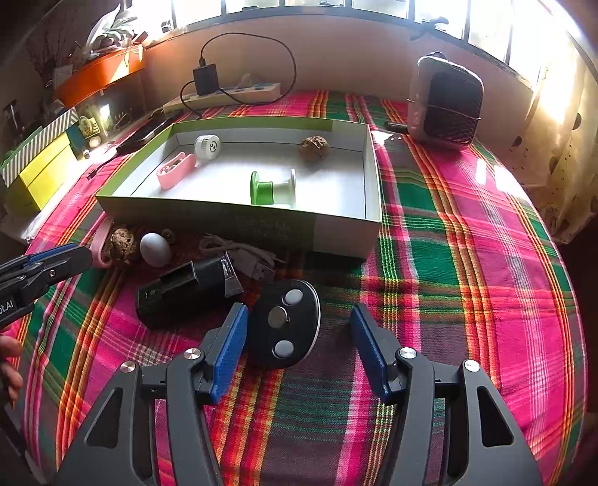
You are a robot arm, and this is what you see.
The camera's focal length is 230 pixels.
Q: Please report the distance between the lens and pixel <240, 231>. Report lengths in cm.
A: 14.5 cm or so.
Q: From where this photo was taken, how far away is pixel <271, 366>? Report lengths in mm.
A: Close to 99 mm.
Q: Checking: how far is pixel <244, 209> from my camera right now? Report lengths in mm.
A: 129 mm from the camera.
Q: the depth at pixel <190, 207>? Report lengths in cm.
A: It's 13.5 cm away.
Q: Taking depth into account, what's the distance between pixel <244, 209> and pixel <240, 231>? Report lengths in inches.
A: Roughly 0.8 in.
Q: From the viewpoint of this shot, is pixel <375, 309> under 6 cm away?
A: no
